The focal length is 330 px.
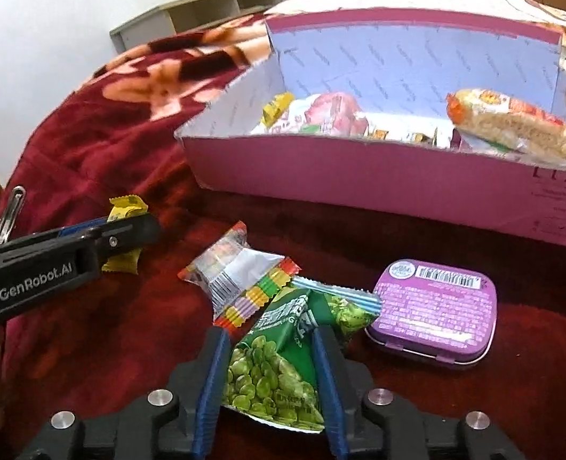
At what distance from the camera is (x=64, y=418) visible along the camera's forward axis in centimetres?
5.8

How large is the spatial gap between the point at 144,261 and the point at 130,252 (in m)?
0.03

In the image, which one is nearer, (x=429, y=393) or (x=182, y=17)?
(x=429, y=393)

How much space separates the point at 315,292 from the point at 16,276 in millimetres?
113

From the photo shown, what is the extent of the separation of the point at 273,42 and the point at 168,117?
14.9cm

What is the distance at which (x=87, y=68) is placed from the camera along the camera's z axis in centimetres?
120.8

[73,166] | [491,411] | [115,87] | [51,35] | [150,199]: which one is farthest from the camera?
[51,35]

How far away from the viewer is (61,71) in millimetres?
1099

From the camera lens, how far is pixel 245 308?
155mm

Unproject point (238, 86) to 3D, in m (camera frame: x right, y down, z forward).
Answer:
(-0.037, -0.123, 0.259)

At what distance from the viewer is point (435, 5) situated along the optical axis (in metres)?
0.64

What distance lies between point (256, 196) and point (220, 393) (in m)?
0.15

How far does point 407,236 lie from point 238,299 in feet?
0.31

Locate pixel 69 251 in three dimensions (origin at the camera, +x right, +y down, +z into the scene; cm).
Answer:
(-8.1, 0.7, 10.6)

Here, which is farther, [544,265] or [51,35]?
[51,35]

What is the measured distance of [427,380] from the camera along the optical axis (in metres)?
0.11

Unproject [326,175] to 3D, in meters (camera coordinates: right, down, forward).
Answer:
(0.024, -0.030, 0.176)

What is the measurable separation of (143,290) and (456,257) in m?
0.18

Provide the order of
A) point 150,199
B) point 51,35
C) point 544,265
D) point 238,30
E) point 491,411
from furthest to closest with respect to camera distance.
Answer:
point 51,35 > point 238,30 > point 150,199 > point 544,265 > point 491,411

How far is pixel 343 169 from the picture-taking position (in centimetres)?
16.7

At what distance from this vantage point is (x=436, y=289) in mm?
133

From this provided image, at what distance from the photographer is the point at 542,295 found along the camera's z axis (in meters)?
0.13

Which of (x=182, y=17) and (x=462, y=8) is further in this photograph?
(x=182, y=17)
